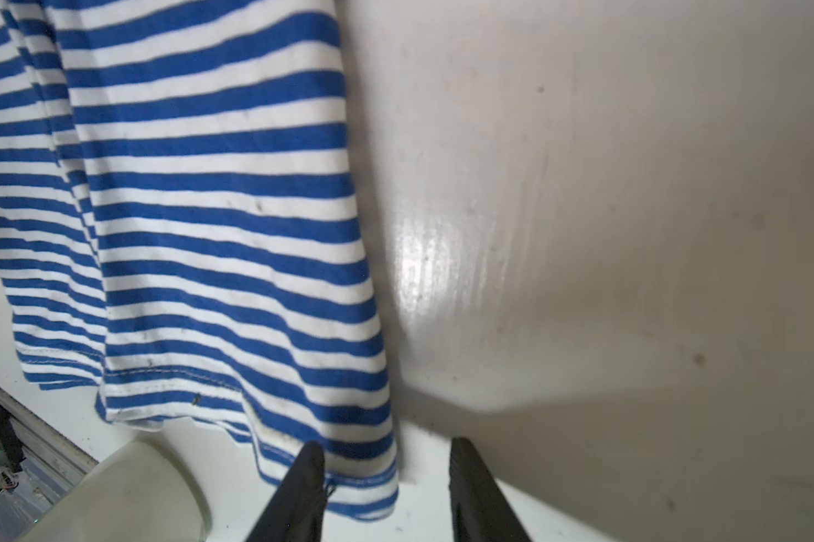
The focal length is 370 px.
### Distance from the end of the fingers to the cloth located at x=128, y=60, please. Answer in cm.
Approximately 12.0cm.

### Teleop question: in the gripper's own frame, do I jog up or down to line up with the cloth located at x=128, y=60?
Up.

